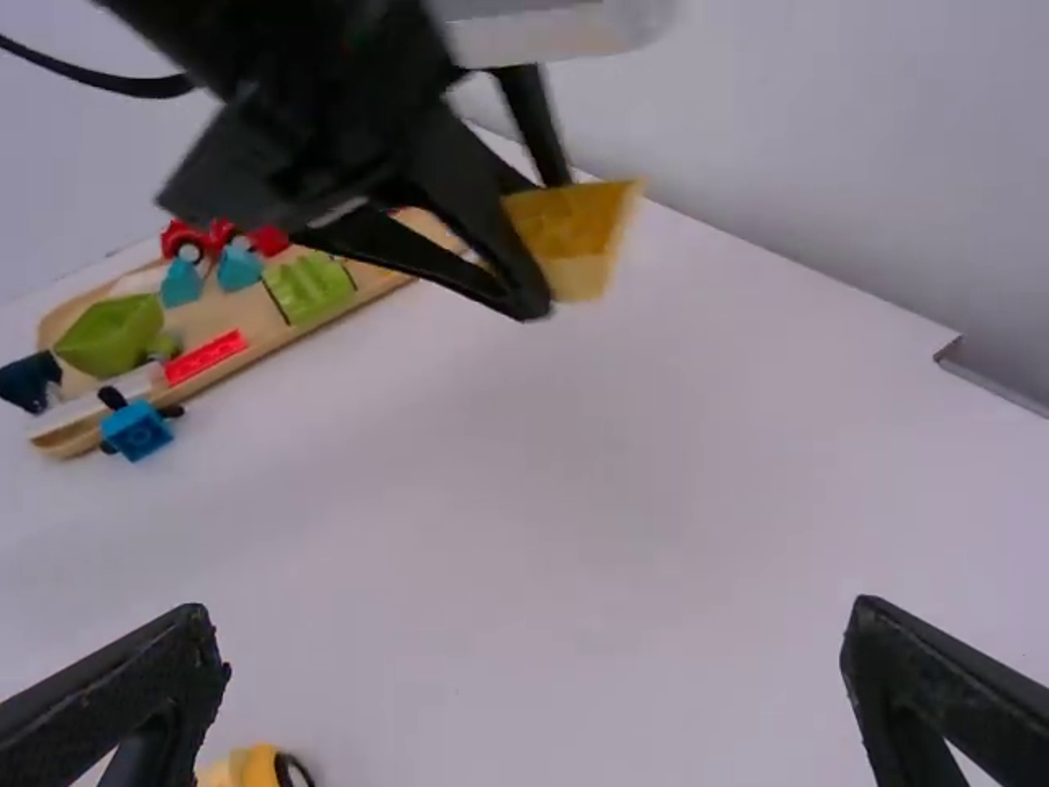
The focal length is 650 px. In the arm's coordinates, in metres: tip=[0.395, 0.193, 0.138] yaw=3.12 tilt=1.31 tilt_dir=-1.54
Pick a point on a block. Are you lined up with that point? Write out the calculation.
Block: at (577, 232)
Going straight down, the gripper lands: below the image
Gap right in the image ≈ 0.014 m
Gap up in the image ≈ 0.122 m
Image right, in the arm's axes = (cos(yaw), sin(yaw)) = (cos(3.12), sin(3.12)) = (-1.000, 0.022)
Image up, in the arm's axes = (-sin(yaw), cos(yaw)) = (-0.022, -1.000)
Move = gap right * image right + gap up * image up = 0.014 * (-1.000, 0.022) + 0.122 * (-0.022, -1.000) = (-0.017, -0.122) m
Target = tip + move = (0.395, 0.193) + (-0.017, -0.122) = (0.378, 0.071) m
Length of the move = sqrt((-0.017)^2 + (-0.122)^2) = 0.123 m
Lined up (within 0.02 m)? 0.123 >= 0.02, so no
